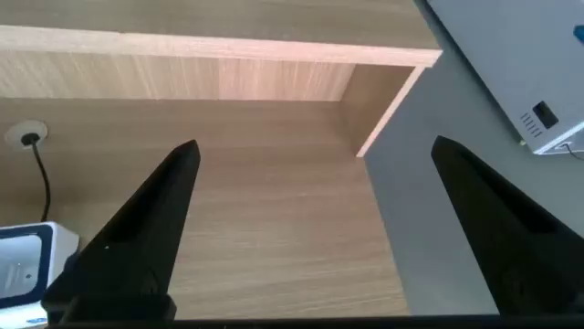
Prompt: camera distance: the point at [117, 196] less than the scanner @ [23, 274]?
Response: no

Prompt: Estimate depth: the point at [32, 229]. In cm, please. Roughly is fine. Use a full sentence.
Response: The camera sees the point at [32, 229] at a depth of 36 cm.

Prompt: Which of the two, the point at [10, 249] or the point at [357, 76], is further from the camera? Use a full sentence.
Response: Given the point at [10, 249] and the point at [357, 76], the farther one from the lens is the point at [357, 76].

